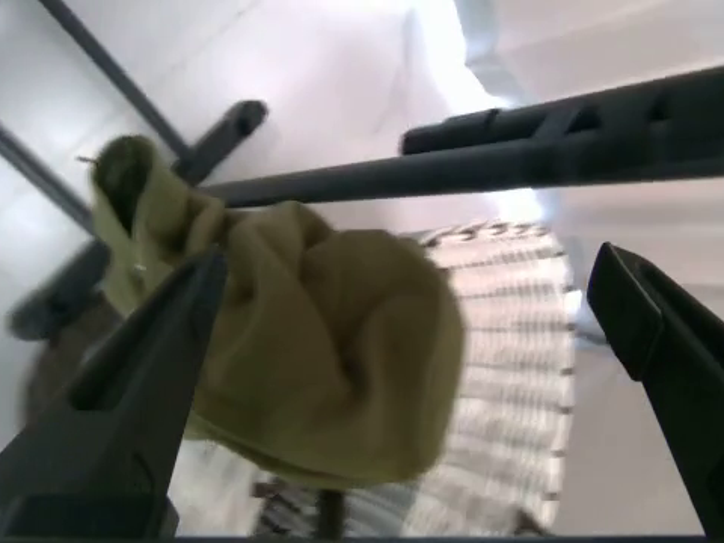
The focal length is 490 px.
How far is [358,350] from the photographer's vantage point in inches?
6.83

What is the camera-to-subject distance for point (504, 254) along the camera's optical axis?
1.499 ft

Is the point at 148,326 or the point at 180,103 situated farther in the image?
the point at 180,103

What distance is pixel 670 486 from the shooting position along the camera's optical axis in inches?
36.20

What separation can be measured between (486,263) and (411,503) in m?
0.265

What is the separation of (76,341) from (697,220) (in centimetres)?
111.4

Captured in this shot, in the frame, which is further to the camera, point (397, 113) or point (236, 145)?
point (397, 113)

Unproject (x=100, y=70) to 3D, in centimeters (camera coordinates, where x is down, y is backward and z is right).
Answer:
(-23.5, -57.4, -30.6)

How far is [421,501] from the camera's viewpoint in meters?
0.505

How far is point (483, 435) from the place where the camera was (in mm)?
486

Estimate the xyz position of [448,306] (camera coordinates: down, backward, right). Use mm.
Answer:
(15, -201, 36)

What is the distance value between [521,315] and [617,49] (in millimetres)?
646

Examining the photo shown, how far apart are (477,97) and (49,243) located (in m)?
0.854

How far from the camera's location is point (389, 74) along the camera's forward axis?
886mm

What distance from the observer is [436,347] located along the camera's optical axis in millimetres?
186

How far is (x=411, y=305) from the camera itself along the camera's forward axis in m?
0.191

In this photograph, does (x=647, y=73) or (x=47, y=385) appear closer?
(x=47, y=385)

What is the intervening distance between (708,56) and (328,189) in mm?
779

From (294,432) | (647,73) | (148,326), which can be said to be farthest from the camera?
(647,73)

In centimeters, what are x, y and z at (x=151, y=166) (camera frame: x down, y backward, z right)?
(-6.0, -28.1, -12.0)

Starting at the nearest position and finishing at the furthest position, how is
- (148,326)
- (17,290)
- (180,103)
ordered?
(148,326) → (17,290) → (180,103)

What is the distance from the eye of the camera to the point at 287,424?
148mm

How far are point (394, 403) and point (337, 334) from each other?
32 mm
